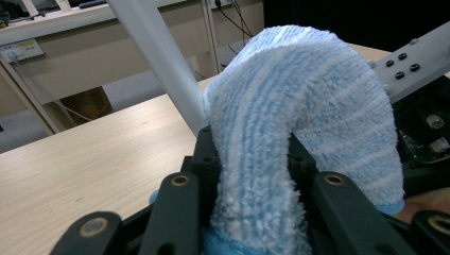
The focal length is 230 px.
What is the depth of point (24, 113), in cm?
212.4
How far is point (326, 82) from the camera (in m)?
0.089
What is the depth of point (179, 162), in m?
0.314
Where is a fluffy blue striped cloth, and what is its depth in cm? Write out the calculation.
Pixel: (298, 87)
Opposite edges: (213, 140), (396, 140)
Size in the image = 396 − 213 = 183 px
True size ≈ 7.5 cm
Distance from the camera = focal length × true size / size in the image = 230 × 7.5 / 183 = 9.4 cm
